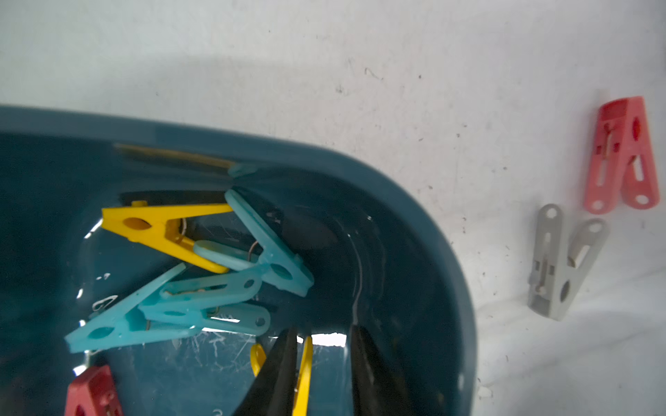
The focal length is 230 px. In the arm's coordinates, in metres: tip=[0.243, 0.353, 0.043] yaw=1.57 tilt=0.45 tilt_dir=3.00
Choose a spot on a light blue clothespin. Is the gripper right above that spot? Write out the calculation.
Light blue clothespin: at (121, 327)
Going straight down, the gripper lands at: (325, 312)
Offset right in the picture ≈ -0.093 m
Offset up in the picture ≈ -0.001 m
Picture right, in the arm's axes = (cos(yaw), sin(yaw)) = (cos(1.57), sin(1.57)) = (0.001, 1.000)
Picture up, in the arm's axes = (-sin(yaw), cos(yaw)) = (-1.000, 0.001)
Move = offset right × picture right + offset up × picture up = -0.093 × (0.001, 1.000) + (-0.001) × (-1.000, 0.001) = (0.001, -0.093) m
Target = tip + move = (0.243, 0.353) + (0.001, -0.093) = (0.244, 0.260) m
Length of the move = √(0.001² + (-0.093)²) = 0.093 m
Lined up (within 0.02 m)? 0.093 ≥ 0.02, so no
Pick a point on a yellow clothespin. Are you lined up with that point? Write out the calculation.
Yellow clothespin: at (146, 224)
Going straight down, the gripper lands at: (325, 312)
Offset right in the picture ≈ -0.081 m
Offset up in the picture ≈ 0.043 m
Picture right, in the arm's axes = (cos(yaw), sin(yaw)) = (cos(1.57), sin(1.57)) = (0.001, 1.000)
Picture up, in the arm's axes = (-sin(yaw), cos(yaw)) = (-1.000, 0.001)
Move = offset right × picture right + offset up × picture up = -0.081 × (0.001, 1.000) + 0.043 × (-1.000, 0.001) = (-0.043, -0.081) m
Target = tip + move = (0.243, 0.353) + (-0.043, -0.081) = (0.200, 0.272) m
Length of the move = √((-0.043)² + (-0.081)²) = 0.092 m
Lined up (within 0.02 m)? 0.092 ≥ 0.02, so no
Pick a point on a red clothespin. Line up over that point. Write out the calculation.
Red clothespin: at (91, 392)
Going straight down, the gripper lands at: (325, 312)
Offset right in the picture ≈ -0.109 m
Offset up in the picture ≈ -0.031 m
Picture right, in the arm's axes = (cos(yaw), sin(yaw)) = (cos(1.57), sin(1.57)) = (0.001, 1.000)
Picture up, in the arm's axes = (-sin(yaw), cos(yaw)) = (-1.000, 0.001)
Move = offset right × picture right + offset up × picture up = -0.109 × (0.001, 1.000) + (-0.031) × (-1.000, 0.001) = (0.031, -0.109) m
Target = tip + move = (0.243, 0.353) + (0.031, -0.109) = (0.274, 0.244) m
Length of the move = √(0.031² + (-0.109)²) = 0.113 m
Lined up already (within 0.02 m)? 0.113 ≥ 0.02, so no
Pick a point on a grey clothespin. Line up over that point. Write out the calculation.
Grey clothespin: at (563, 263)
Going straight down, the gripper lands at: (325, 312)
Offset right in the picture ≈ 0.123 m
Offset up in the picture ≈ 0.024 m
Picture right, in the arm's axes = (cos(yaw), sin(yaw)) = (cos(1.57), sin(1.57)) = (0.001, 1.000)
Picture up, in the arm's axes = (-sin(yaw), cos(yaw)) = (-1.000, 0.001)
Move = offset right × picture right + offset up × picture up = 0.123 × (0.001, 1.000) + 0.024 × (-1.000, 0.001) = (-0.024, 0.123) m
Target = tip + move = (0.243, 0.353) + (-0.024, 0.123) = (0.219, 0.476) m
Length of the move = √((-0.024)² + 0.123²) = 0.125 m
Lined up already (within 0.02 m)? 0.125 ≥ 0.02, so no
